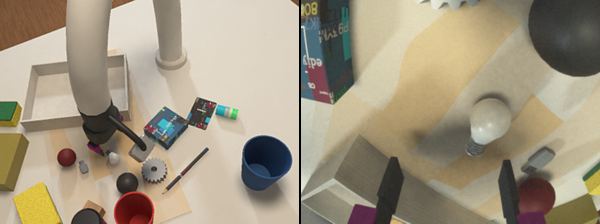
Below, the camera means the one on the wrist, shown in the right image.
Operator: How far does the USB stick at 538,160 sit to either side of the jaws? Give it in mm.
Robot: About 73 mm to the right, I think.
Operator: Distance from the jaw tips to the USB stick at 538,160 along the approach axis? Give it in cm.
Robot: 2.3 cm from the fingertips.
